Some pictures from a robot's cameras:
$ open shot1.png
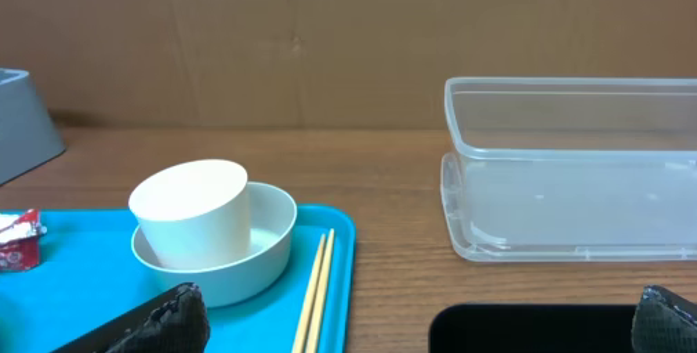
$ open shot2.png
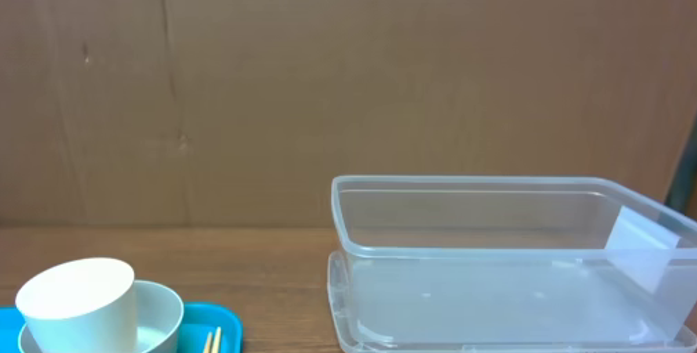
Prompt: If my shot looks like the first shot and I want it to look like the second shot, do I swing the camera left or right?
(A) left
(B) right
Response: B

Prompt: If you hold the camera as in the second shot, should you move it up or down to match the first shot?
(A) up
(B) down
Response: B

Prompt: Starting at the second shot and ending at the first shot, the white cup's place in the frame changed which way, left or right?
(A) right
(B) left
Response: A

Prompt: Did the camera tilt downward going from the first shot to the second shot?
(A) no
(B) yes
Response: A

